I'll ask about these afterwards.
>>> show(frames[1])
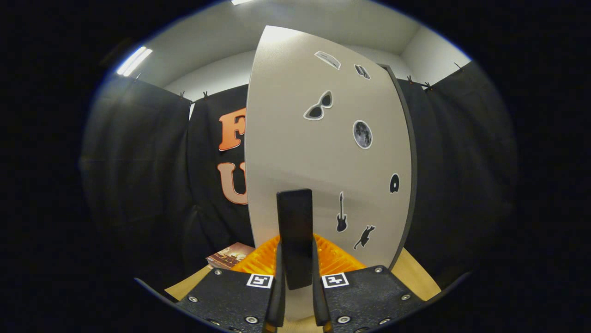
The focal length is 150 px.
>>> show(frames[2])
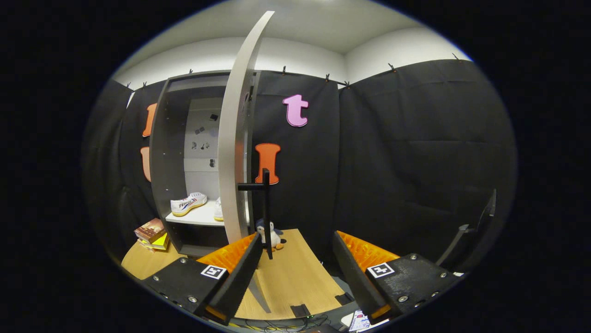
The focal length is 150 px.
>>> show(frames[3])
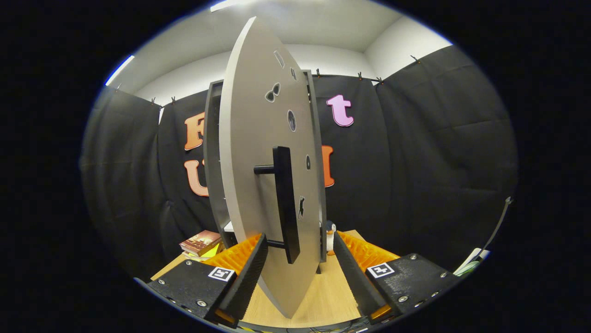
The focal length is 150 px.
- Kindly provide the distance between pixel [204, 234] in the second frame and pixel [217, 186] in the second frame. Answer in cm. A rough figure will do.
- Approx. 29 centimetres
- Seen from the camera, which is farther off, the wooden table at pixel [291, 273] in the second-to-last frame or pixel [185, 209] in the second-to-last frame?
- The wooden table at pixel [291, 273] in the second-to-last frame
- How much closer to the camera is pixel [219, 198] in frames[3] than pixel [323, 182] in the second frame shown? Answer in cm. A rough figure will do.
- 67 centimetres
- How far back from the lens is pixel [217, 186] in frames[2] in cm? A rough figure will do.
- Approx. 69 centimetres
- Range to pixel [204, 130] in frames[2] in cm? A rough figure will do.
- Approx. 64 centimetres
